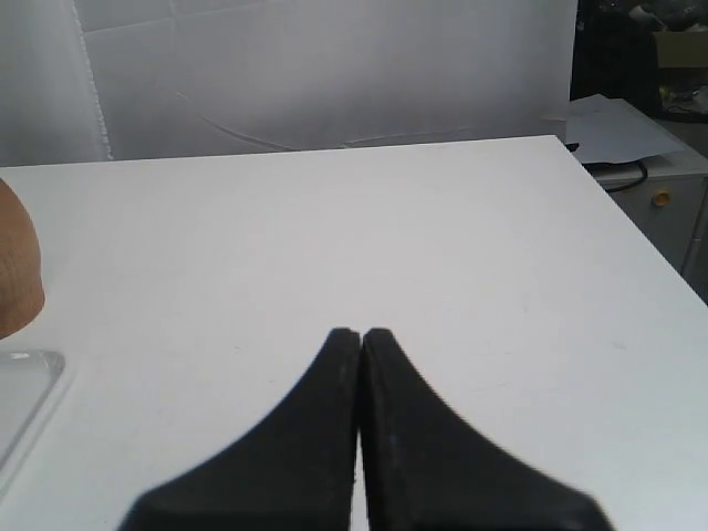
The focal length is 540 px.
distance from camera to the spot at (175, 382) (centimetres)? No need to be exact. 37 centimeters
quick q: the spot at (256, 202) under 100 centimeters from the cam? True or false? true
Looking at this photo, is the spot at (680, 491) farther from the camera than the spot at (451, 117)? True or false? false
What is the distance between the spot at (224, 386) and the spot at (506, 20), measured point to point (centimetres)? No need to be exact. 58 centimeters
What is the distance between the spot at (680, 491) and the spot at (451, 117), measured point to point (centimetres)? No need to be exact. 57 centimeters
